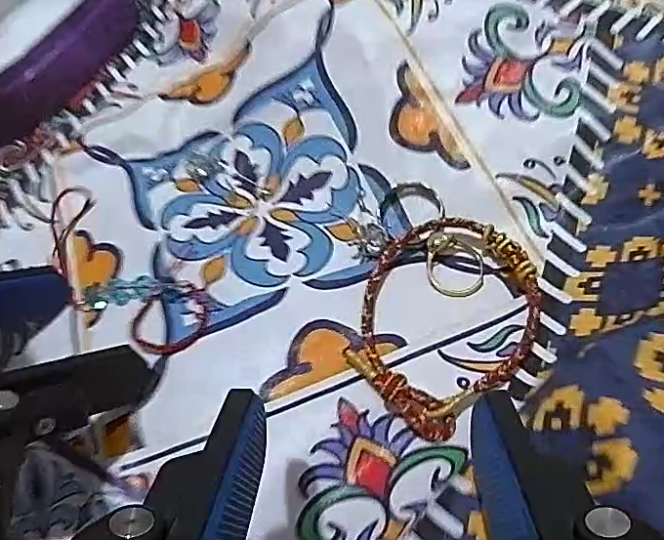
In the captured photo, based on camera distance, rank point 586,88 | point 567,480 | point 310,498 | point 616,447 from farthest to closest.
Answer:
point 586,88 > point 310,498 > point 616,447 > point 567,480

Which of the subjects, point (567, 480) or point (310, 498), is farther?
point (310, 498)

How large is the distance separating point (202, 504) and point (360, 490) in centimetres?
7.4

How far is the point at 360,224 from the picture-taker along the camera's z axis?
0.639 ft

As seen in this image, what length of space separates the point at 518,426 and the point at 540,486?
0.017 meters

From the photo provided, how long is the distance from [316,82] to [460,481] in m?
0.145

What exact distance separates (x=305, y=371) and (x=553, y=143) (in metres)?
0.107

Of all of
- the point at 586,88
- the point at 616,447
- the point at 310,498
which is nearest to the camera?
the point at 616,447

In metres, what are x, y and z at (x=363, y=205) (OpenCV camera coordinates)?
(0.010, -0.021, 0.198)

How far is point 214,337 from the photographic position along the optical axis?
17.8 centimetres

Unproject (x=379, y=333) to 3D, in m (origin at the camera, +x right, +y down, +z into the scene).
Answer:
(0.014, 0.018, 0.174)

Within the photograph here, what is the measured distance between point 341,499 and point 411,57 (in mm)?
146

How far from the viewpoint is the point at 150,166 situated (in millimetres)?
217

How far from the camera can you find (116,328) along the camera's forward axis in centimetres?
18.3

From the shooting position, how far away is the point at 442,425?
156mm

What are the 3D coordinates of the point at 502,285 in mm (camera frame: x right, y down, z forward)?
(51, 5, 178)

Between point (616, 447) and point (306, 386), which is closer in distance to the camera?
point (616, 447)

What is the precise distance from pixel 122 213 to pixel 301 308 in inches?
3.08

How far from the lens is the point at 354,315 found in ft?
0.582

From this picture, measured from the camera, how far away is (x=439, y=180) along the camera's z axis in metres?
0.194

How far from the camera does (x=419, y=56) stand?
0.200 m

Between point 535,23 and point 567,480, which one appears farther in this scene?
point 535,23

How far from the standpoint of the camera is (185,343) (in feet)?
0.582
